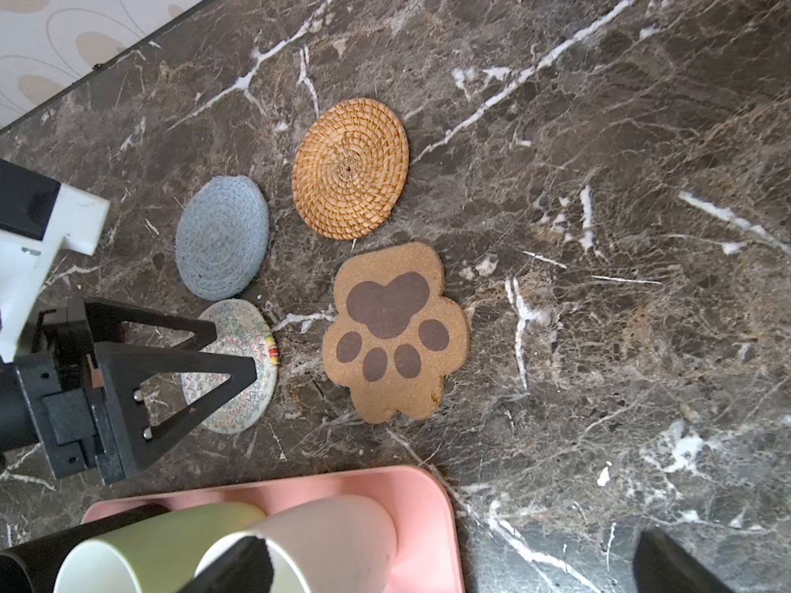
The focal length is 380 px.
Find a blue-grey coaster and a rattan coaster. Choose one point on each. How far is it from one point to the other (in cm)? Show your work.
Blue-grey coaster: at (221, 242), depth: about 34.0 cm
Rattan coaster: at (349, 173), depth: about 30.1 cm
Offset across the image: about 13.1 cm
Depth offset = 34.0 - 30.1 = 3.9 cm
Straight-line distance = sqrt(offset across the image^2 + depth offset^2) = sqrt(13.1^2 + 3.9^2) = 13.7 cm
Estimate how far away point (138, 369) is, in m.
0.197
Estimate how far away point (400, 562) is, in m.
0.270
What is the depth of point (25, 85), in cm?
46.9
